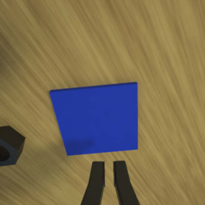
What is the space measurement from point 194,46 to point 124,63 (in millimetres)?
63

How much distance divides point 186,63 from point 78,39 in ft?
0.327

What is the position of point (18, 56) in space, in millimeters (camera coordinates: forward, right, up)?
(151, -74, 41)

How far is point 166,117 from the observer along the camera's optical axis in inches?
7.27

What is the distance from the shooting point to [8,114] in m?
0.181

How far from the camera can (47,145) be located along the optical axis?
0.664 feet

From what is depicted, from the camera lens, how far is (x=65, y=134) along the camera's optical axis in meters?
0.188

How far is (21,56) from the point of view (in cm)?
15.1

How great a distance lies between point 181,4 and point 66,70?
0.361 feet

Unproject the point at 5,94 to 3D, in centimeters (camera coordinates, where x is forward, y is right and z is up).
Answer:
(17.0, -9.5, 0.8)

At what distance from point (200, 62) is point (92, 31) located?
101mm

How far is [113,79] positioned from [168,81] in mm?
53

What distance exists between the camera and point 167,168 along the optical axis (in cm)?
22.5

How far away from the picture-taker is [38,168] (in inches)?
8.71

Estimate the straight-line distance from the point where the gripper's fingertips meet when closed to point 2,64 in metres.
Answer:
0.129

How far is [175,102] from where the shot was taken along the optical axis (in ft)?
0.576

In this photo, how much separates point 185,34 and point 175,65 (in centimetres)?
2.8

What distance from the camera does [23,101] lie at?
0.174m

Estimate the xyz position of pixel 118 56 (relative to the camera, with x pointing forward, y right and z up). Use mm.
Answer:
(152, 14, 41)
